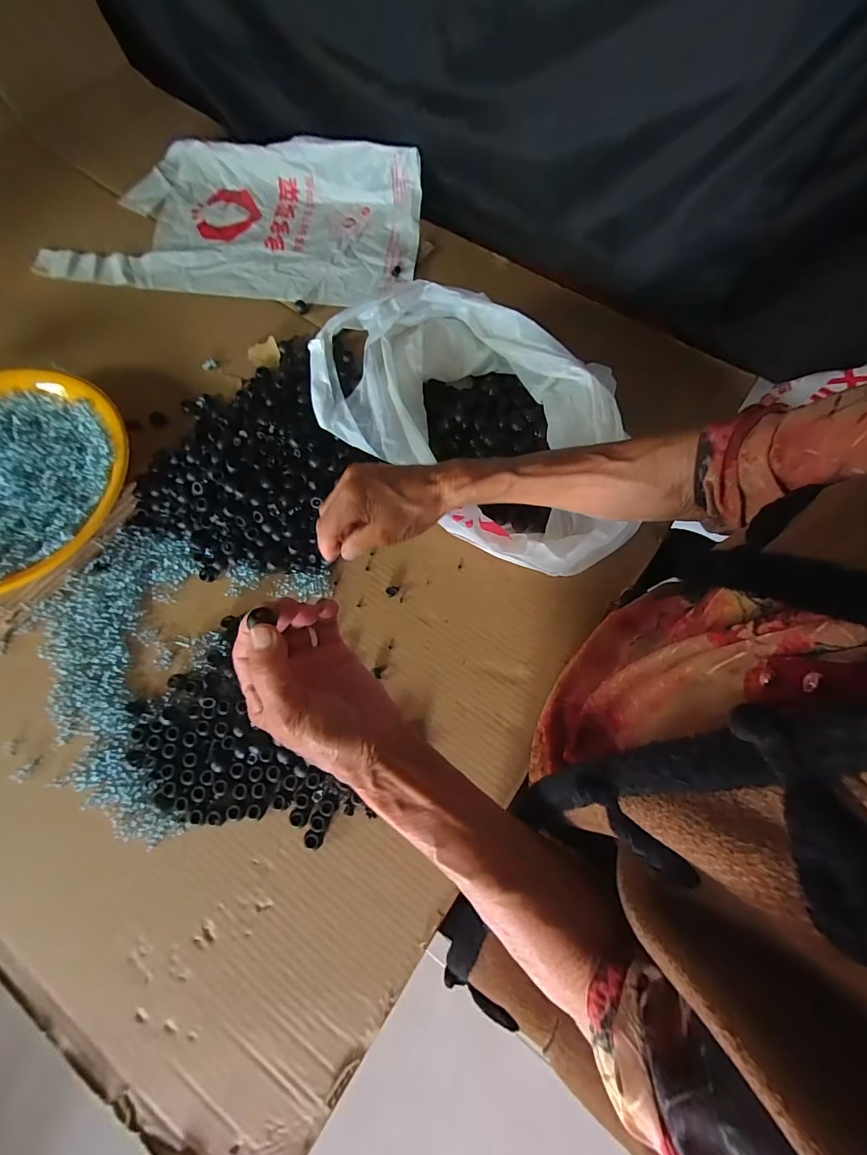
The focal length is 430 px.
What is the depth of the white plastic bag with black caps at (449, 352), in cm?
42.9
